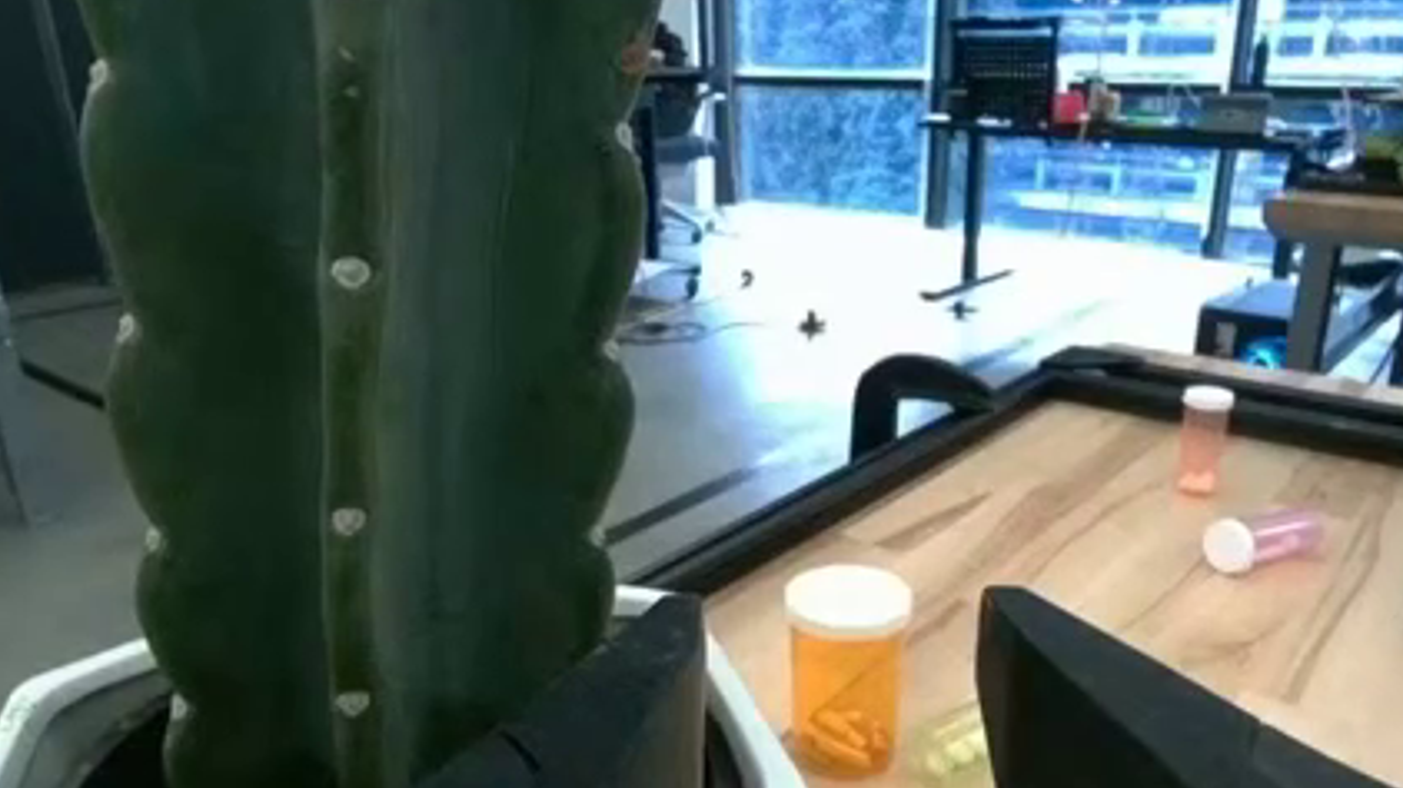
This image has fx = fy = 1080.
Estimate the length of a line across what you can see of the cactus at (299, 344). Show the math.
Real size ~ 6.2 cm
Edge pixels: (121, 344), (606, 344)
Apparent size = 606 - 121 = 485 px
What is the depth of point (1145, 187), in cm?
445.1
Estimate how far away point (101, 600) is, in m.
2.227
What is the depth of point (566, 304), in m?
0.146
